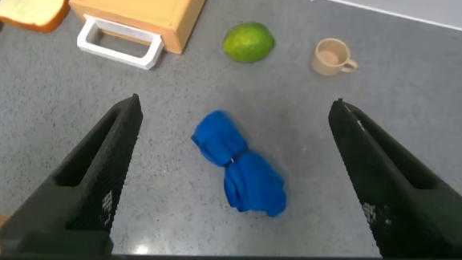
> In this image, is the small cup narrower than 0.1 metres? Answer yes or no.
yes
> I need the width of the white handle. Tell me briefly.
About 0.064 metres across.
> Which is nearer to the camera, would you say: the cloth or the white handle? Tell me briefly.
The cloth is nearer.
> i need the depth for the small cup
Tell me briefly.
It's about 0.443 metres away.
